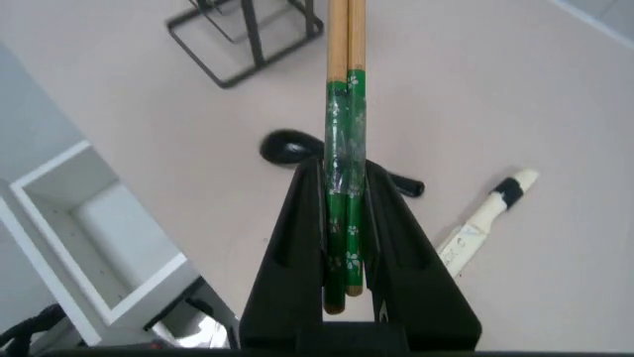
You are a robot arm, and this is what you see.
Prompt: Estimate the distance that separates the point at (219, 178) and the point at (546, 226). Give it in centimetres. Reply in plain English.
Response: They're about 31.5 cm apart.

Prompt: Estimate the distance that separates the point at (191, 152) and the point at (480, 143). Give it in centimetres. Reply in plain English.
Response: They're about 29.9 cm apart.

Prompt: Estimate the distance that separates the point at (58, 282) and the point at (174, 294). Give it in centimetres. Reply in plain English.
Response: They're about 19.5 cm apart.

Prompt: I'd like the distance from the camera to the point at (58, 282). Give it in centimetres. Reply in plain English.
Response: The camera is 48.3 cm from the point at (58, 282).

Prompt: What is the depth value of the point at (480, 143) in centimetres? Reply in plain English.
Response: Maybe 33.5 cm.

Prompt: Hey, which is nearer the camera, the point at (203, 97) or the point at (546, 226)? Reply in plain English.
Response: The point at (546, 226) is closer.

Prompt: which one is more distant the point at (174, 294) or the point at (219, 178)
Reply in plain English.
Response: The point at (174, 294), by depth.

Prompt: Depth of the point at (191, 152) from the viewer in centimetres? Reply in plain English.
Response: About 32.4 cm.

